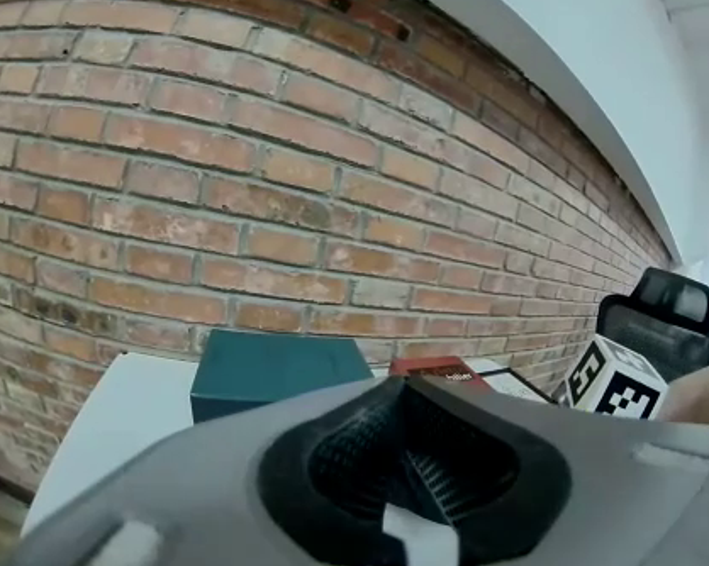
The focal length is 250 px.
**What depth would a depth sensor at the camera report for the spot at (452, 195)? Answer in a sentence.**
The distance from the camera to the spot at (452, 195) is 0.447 m.

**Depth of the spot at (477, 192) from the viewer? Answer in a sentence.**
The estimated depth of the spot at (477, 192) from the camera is 0.461 m.

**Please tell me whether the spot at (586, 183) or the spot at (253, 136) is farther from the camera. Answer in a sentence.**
Between the spot at (586, 183) and the spot at (253, 136), the more distant from the lens is the spot at (586, 183).

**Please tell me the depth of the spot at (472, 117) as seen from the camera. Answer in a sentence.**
Seen from the camera, the spot at (472, 117) lies at a depth of 0.403 m.

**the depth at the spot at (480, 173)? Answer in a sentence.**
The picture puts the spot at (480, 173) at a depth of 0.449 m.

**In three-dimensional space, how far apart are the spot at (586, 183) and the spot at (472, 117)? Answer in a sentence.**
The actual distance between the spot at (586, 183) and the spot at (472, 117) is close to 0.517 m.

